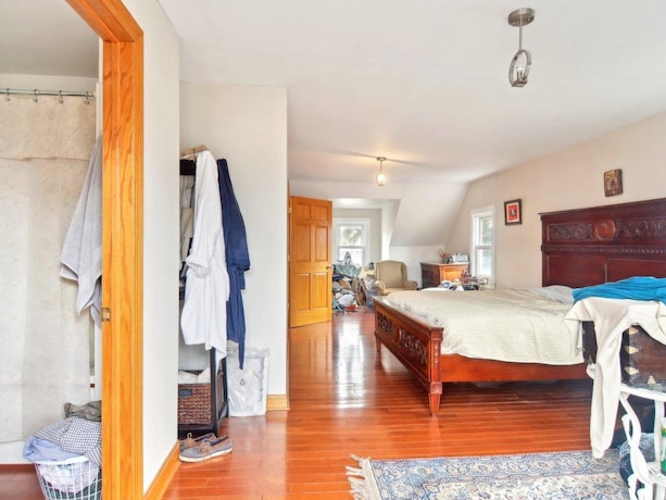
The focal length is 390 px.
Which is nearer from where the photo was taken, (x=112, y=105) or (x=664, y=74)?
(x=112, y=105)

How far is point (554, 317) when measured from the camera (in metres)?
2.98

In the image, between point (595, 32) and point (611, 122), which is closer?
point (595, 32)

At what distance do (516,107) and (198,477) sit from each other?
3456 mm

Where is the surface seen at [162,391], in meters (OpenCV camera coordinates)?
(-0.85, 0.71, 1.94)

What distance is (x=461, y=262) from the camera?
683cm

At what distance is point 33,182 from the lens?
2052 millimetres

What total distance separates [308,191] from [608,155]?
13.9 ft

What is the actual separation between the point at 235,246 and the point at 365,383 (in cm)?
177

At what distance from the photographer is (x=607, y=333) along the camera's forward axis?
5.10 ft

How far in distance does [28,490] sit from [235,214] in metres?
1.79

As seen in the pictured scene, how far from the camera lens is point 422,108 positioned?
128 inches

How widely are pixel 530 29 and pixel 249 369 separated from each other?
2.68 metres

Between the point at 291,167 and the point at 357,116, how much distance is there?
7.16 feet

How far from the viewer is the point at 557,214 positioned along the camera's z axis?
452 cm

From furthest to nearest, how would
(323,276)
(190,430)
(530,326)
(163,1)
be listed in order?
1. (323,276)
2. (530,326)
3. (190,430)
4. (163,1)

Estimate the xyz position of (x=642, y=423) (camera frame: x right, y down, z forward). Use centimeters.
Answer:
(180, 101, 226)

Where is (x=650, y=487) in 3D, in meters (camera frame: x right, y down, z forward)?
(1.19, 0.89, 1.47)

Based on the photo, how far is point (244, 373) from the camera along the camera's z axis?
8.94 ft

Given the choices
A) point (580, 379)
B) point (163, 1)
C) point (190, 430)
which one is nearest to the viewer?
point (163, 1)

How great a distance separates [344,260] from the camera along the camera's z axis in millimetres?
8877

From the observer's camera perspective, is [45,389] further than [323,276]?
No

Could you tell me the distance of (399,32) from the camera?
2101 mm
